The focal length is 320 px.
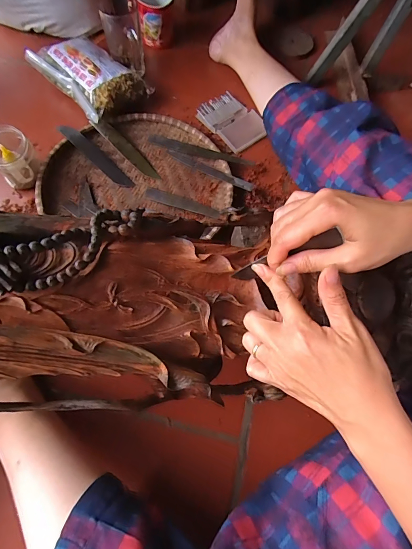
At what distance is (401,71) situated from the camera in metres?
0.73

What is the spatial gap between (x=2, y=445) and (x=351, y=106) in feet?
2.15

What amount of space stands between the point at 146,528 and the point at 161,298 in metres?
0.22

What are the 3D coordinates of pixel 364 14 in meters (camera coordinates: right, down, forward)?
(0.286, -0.470, 0.582)

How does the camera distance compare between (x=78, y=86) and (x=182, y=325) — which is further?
(x=78, y=86)

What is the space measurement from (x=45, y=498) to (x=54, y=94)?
787mm

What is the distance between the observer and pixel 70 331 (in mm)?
280

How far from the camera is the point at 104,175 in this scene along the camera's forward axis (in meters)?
0.61

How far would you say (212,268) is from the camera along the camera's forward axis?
12.79 inches

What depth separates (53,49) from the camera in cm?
64.8

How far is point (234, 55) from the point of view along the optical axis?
0.71m

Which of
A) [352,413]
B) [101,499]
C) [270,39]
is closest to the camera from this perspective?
[352,413]

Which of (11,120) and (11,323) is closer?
(11,323)

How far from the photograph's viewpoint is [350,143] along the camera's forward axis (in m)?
0.47

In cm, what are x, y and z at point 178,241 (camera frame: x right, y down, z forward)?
(-2.9, -3.5, 33.9)

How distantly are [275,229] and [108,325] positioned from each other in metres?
0.17

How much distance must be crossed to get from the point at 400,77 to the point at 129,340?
84.7 centimetres

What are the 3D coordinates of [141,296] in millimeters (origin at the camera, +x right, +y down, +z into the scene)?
(-60, 21, 299)

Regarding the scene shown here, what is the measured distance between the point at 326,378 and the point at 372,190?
307mm

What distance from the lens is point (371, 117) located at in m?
0.47

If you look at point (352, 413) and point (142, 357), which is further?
point (142, 357)

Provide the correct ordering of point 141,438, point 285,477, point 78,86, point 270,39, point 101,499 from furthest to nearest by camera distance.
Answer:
point 270,39 > point 78,86 > point 141,438 > point 285,477 > point 101,499

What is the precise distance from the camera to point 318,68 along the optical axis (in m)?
0.70
